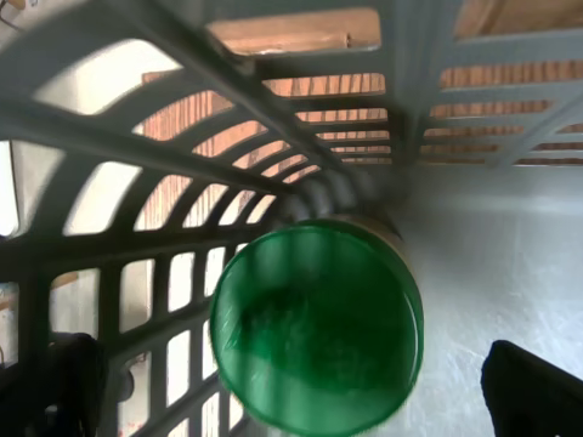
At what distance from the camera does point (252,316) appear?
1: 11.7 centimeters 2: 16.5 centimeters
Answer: 1
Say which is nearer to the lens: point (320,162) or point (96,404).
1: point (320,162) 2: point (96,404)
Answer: 2
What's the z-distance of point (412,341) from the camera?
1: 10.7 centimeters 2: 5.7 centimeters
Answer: 1
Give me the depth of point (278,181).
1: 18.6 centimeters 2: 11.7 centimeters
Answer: 1
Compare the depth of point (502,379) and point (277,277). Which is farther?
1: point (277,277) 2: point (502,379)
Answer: 1
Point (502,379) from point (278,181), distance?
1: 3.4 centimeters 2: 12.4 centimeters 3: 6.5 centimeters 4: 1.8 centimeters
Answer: 2
